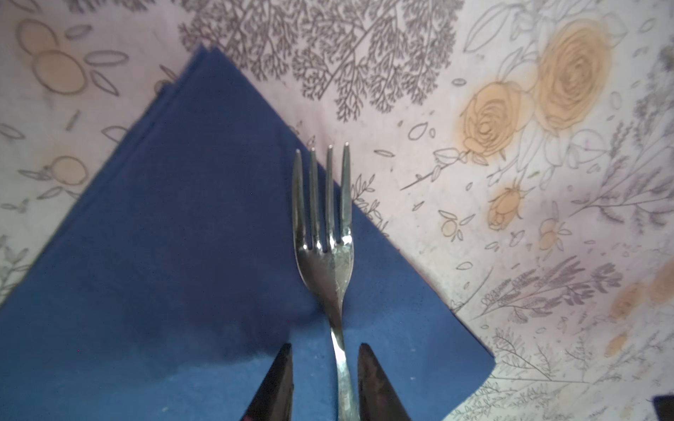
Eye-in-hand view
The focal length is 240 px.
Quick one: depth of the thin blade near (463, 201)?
I can't see the thin blade here.
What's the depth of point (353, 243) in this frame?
0.095 m.
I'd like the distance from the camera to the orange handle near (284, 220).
This photo doesn't show any orange handle.
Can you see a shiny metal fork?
Yes.
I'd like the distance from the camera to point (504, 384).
0.157 m.
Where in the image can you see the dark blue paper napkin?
(162, 237)
